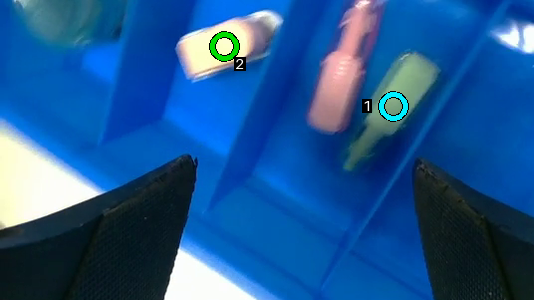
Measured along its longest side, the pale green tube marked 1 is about 8 centimeters.
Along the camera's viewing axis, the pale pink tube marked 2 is 22 centimeters out.
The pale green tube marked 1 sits 22 centimeters from the camera.
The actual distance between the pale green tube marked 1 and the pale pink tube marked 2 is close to 10 centimeters.
